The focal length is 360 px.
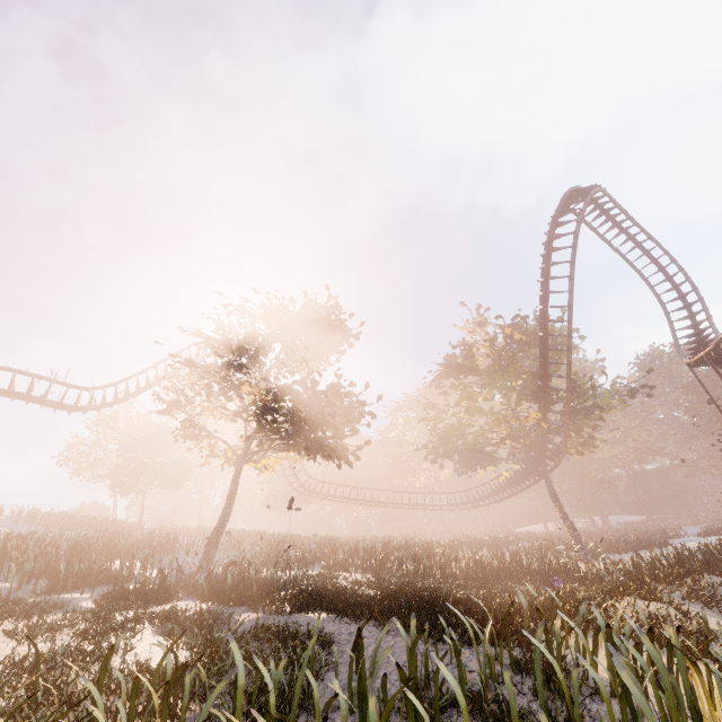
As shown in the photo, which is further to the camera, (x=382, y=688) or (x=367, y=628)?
(x=367, y=628)

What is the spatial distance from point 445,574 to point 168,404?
16938 millimetres

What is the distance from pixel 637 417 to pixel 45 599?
87.0m

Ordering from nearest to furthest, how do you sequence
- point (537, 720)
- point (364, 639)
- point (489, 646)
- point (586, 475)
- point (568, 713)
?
point (568, 713), point (537, 720), point (489, 646), point (364, 639), point (586, 475)

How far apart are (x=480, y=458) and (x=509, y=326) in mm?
10737

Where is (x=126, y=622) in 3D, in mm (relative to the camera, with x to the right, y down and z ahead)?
(-6322, 7054, 9750)

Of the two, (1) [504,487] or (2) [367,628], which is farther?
(1) [504,487]

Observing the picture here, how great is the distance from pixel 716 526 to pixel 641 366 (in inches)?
1801

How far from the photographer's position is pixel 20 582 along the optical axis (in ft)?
43.8

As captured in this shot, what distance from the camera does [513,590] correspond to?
15.5 m

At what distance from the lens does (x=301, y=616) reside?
34.6 ft

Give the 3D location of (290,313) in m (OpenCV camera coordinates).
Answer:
(-3.89, -2.64, 19.91)

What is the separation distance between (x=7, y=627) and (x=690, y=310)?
38713 millimetres

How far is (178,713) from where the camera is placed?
4812 millimetres

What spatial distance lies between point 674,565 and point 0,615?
72.8 feet

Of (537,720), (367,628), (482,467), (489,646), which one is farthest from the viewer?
(482,467)

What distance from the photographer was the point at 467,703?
178 inches

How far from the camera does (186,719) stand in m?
4.65

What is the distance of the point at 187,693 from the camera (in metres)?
3.95

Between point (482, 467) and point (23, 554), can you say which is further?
point (482, 467)

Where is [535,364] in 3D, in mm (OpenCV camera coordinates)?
(15676, 355, 32469)

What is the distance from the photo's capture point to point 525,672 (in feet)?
18.5

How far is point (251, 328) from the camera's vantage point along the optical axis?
20.5 meters
